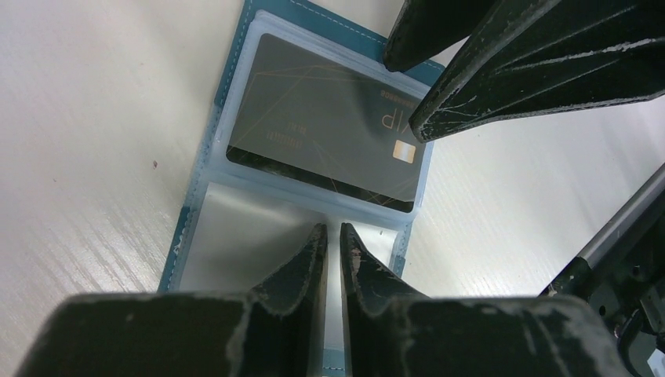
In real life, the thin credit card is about 8.5 cm long.
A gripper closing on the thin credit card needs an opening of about 5.3 cm.
